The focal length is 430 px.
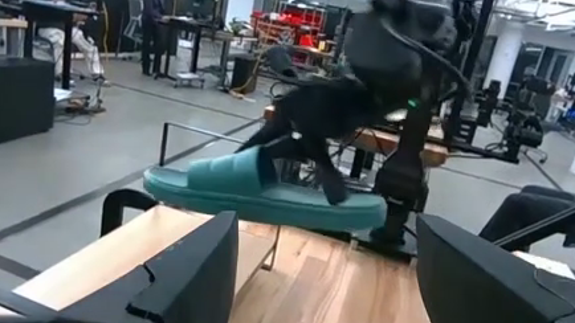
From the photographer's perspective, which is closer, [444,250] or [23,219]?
[444,250]

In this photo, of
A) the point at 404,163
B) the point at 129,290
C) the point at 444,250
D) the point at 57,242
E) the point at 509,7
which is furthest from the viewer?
the point at 509,7

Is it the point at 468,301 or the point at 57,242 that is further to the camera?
the point at 57,242

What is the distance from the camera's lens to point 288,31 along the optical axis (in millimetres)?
5212

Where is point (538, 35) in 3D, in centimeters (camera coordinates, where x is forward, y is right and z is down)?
(499.5, 297.4, -149.9)

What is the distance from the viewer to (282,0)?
534.2 cm

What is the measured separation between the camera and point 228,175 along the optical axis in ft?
1.32

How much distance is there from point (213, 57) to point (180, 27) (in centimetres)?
65.1

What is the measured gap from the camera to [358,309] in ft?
2.01

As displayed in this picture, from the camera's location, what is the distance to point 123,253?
55.2 cm

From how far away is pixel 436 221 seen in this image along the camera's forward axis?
0.319 feet

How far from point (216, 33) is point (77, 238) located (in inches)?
149.87

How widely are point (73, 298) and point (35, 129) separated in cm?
360.1

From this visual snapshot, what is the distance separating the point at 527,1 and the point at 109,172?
485.0 centimetres

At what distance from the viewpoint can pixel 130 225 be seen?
0.62m

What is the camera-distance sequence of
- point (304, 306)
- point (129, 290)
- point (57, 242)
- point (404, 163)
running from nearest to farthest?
point (129, 290) → point (304, 306) → point (404, 163) → point (57, 242)

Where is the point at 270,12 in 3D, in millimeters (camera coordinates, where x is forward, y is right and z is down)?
(5370, -207, -1866)

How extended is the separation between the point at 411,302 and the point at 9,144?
11.578 ft

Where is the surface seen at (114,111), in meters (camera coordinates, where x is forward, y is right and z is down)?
(4.702, -1.886, -0.542)

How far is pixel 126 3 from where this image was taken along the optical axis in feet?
17.66

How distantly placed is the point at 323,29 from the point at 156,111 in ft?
7.19

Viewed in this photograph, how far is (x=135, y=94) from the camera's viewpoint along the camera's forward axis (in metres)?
5.34

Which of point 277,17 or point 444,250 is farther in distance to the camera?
point 277,17
